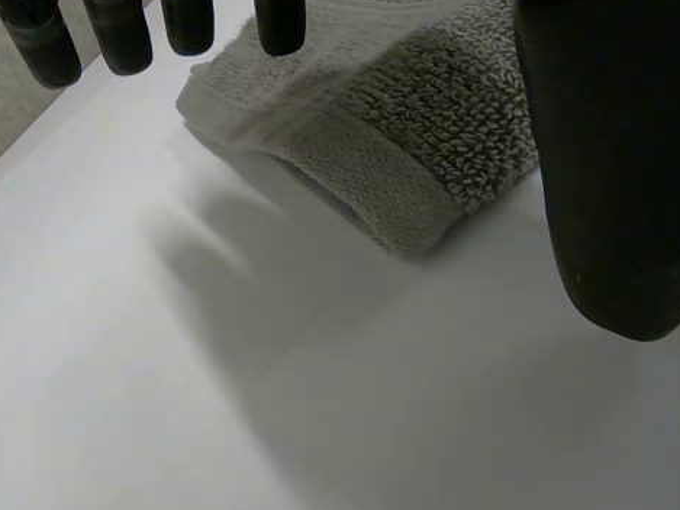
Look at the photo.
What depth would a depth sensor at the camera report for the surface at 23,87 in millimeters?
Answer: Approximately 550 millimeters.
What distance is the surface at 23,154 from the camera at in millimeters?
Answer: Approximately 496 millimeters.
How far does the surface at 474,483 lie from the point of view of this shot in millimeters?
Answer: Approximately 134 millimeters.
